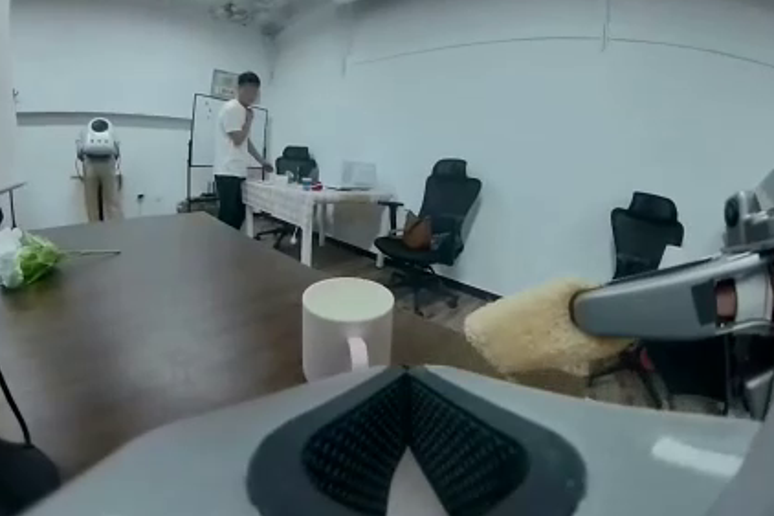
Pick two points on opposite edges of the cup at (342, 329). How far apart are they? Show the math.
True size ≈ 8.0 cm
Edges: (301, 329), (391, 329)
Size in the image = 391 - 301 = 90 px
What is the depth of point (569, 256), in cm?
187.5
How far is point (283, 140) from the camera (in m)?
3.570
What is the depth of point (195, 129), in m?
2.793
